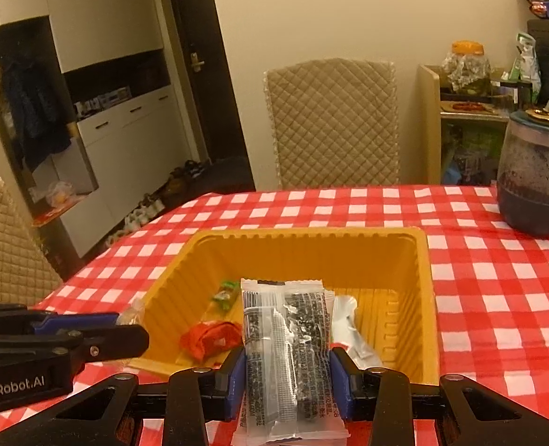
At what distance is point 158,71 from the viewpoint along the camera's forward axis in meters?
2.835

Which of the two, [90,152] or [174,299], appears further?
[90,152]

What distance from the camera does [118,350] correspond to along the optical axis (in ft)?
0.505

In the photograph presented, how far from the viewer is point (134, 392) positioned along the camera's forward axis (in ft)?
0.256

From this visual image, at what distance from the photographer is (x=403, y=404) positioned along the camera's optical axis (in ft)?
0.229

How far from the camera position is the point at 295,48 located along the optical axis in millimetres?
1228

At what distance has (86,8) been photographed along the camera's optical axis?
1.900 m

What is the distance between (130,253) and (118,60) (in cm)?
249.7

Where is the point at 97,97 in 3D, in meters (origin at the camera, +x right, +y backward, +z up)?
(-1.334, -2.309, 0.984)

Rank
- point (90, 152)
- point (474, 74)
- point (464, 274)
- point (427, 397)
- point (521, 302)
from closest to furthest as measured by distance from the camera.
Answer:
point (427, 397) → point (521, 302) → point (464, 274) → point (474, 74) → point (90, 152)

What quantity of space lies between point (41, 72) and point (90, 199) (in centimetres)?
95.2

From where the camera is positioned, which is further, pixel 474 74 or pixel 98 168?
pixel 98 168

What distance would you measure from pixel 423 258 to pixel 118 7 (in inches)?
115.25

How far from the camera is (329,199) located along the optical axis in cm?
58.2

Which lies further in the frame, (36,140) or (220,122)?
(220,122)

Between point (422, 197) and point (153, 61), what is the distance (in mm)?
2943

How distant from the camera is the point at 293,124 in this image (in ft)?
3.746

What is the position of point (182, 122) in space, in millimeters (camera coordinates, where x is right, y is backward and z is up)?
(-852, -3118, 952)

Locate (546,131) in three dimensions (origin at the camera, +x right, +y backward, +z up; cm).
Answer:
(33.9, -33.7, 13.1)

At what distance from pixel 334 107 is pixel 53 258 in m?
1.981

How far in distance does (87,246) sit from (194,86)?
1802 millimetres

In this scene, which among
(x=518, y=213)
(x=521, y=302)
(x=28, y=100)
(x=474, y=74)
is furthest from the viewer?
(x=28, y=100)

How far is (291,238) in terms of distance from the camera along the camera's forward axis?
15.27 inches
